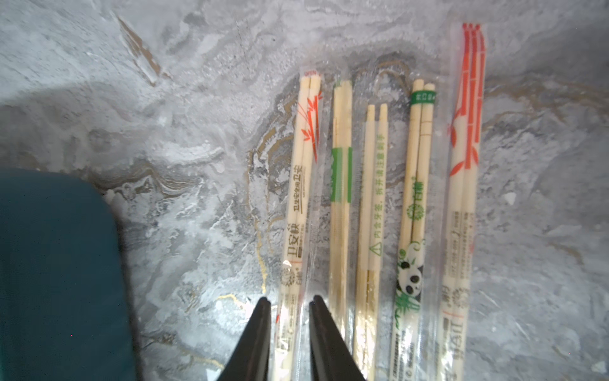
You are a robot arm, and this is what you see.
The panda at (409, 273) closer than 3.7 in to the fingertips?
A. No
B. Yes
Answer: B
